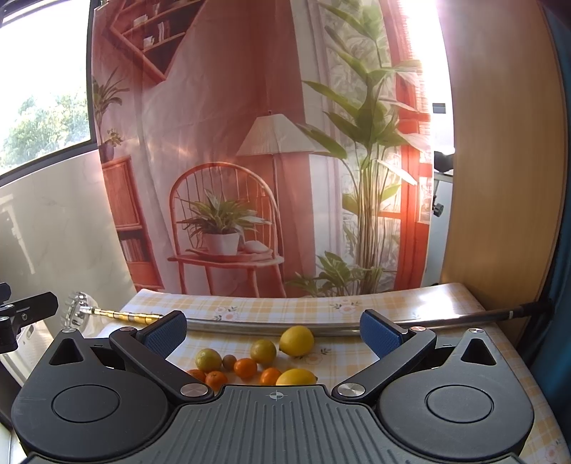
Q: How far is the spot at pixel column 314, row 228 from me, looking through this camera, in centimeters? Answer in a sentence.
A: The camera depth at the spot at pixel column 314, row 228 is 86.1 cm.
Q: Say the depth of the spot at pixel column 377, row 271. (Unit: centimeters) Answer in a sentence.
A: From where the picture was taken, the spot at pixel column 377, row 271 is about 85.6 cm away.
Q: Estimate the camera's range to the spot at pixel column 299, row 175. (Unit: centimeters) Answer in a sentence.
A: Along the camera's viewing axis, the spot at pixel column 299, row 175 is 79.2 cm out.
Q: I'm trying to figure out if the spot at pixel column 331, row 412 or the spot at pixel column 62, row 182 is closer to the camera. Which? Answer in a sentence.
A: Between the spot at pixel column 331, row 412 and the spot at pixel column 62, row 182, the one more in the foreground is the spot at pixel column 331, row 412.
